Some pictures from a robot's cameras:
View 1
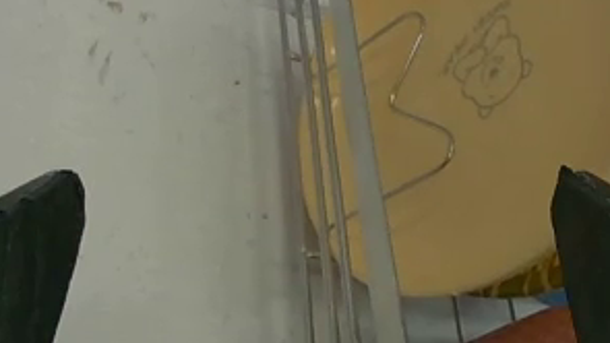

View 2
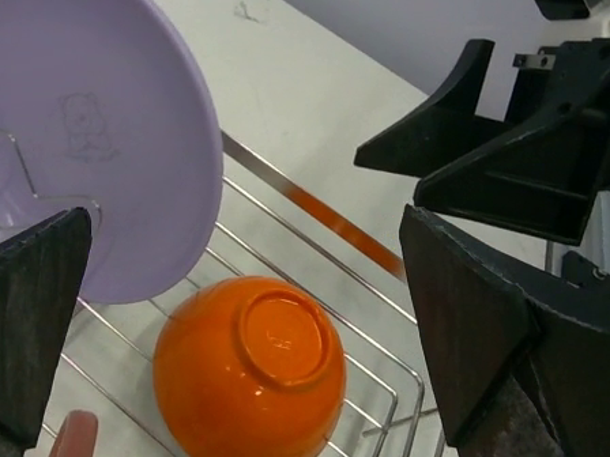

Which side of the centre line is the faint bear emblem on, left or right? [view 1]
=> right
